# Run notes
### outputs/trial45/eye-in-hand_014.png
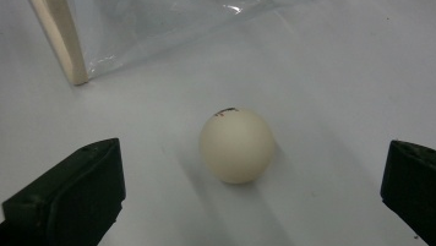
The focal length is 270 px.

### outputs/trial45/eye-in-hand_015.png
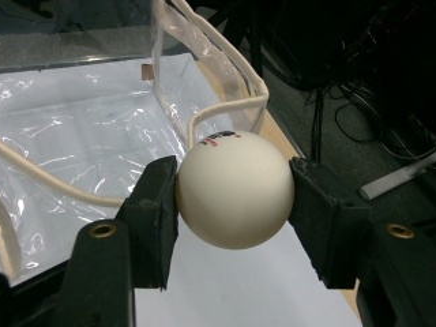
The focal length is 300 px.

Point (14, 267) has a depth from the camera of 25.1 centimeters.
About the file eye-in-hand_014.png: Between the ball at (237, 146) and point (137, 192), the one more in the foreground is the ball at (237, 146).
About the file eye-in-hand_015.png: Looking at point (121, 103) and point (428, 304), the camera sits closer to point (428, 304).
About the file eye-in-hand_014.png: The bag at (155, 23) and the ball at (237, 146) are 13.9 centimeters apart.
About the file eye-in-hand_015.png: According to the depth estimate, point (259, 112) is 22.8 centimeters from the camera.
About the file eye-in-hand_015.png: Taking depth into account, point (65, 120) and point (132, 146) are 9.3 centimeters apart.
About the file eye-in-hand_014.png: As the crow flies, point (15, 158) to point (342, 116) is 20.1 centimeters.
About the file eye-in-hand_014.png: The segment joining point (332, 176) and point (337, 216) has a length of 2.2 centimeters.
